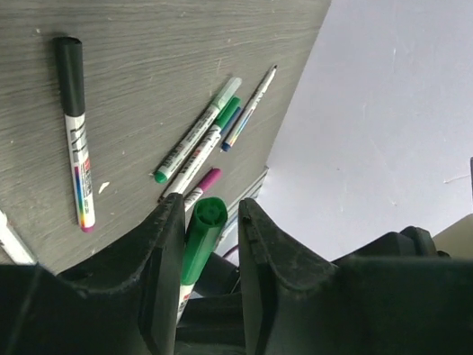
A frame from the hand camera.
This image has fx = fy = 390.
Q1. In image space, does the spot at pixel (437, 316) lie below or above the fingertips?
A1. Below

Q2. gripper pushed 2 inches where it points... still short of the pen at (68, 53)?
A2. Yes

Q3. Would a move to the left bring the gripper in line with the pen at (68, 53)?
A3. Yes

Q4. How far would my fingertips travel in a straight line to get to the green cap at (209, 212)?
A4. 1.6 centimetres

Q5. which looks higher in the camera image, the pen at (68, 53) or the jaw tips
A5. The pen at (68, 53)

